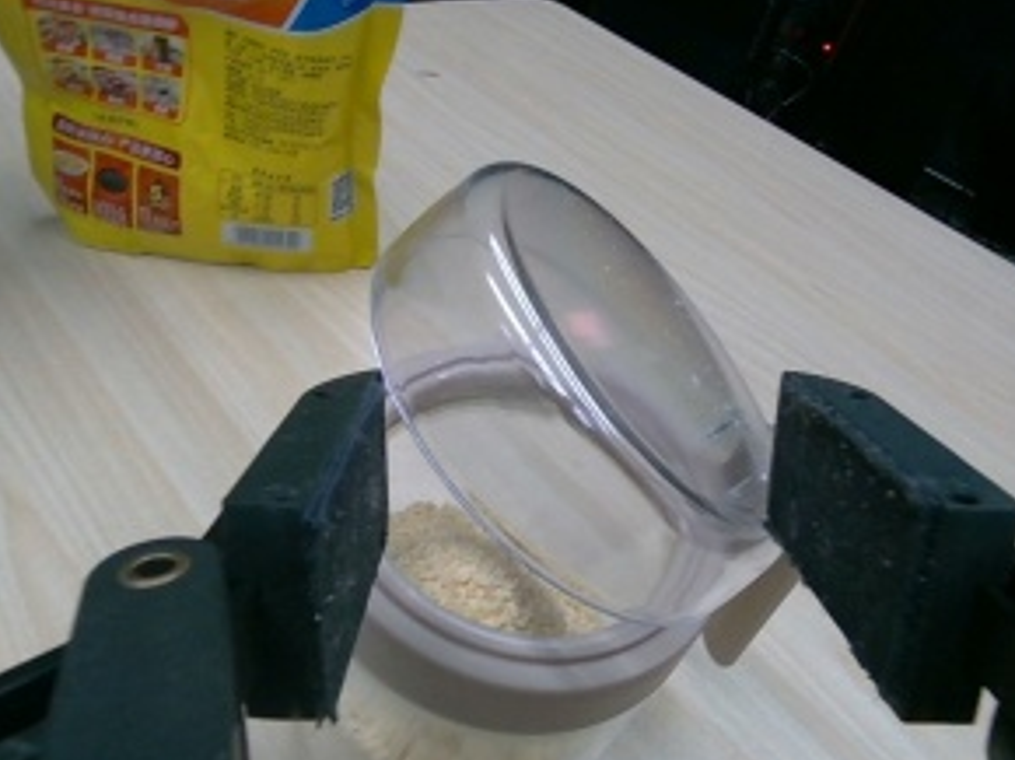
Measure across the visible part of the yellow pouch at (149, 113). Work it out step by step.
Physical span: about 12.9 cm
Edge pixels: (26, 113), (376, 113)
Span in the image = 376 - 26 = 350 px
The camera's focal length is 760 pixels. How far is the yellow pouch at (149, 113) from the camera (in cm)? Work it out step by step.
Distance from the camera = focal length * physical span / span in the image = 760 * 12.9 / 350 = 28.0 cm
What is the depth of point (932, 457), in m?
0.078
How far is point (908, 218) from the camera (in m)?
0.497
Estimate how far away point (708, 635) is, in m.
0.202
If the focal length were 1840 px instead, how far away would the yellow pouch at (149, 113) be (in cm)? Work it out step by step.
Distance from the camera = focal length * physical span / span in the image = 1840 * 12.9 / 350 = 67.8 cm
